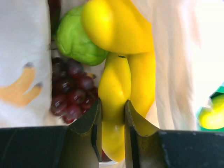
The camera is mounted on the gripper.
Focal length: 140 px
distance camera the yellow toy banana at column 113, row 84 Approx. 11.8 cm.
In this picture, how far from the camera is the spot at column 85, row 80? Approx. 18.0 cm.
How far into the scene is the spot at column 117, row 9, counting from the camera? Approx. 10.6 cm.
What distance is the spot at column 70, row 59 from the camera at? Approx. 18.0 cm.
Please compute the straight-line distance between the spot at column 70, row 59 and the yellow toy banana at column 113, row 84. Approx. 9.1 cm.
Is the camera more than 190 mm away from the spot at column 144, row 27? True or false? False.
